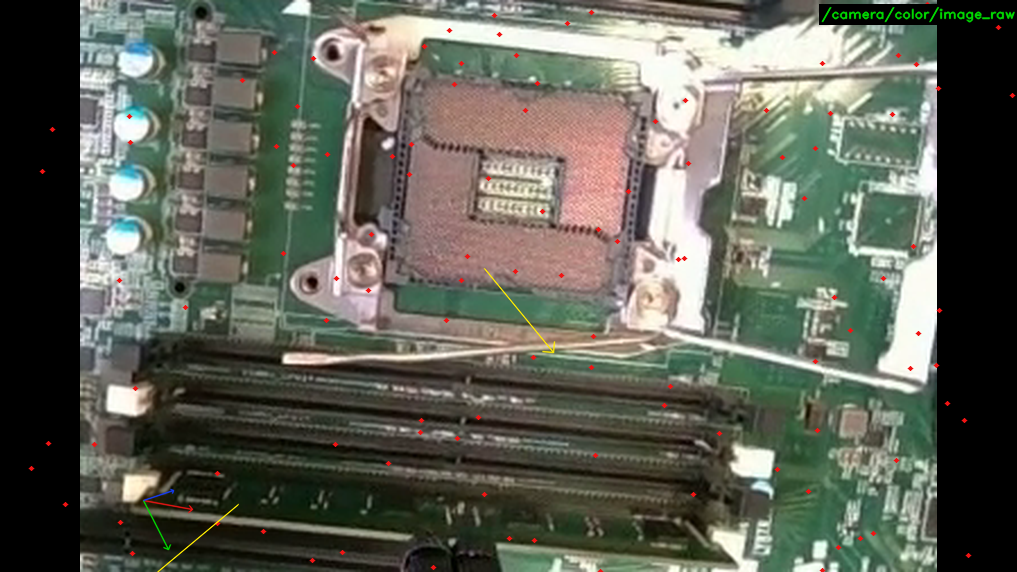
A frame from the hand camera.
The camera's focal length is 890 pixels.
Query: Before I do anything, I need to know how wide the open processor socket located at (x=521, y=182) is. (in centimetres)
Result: 8.4 centimeters
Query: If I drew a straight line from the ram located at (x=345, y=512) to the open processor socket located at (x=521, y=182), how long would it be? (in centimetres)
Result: 8.9 centimeters
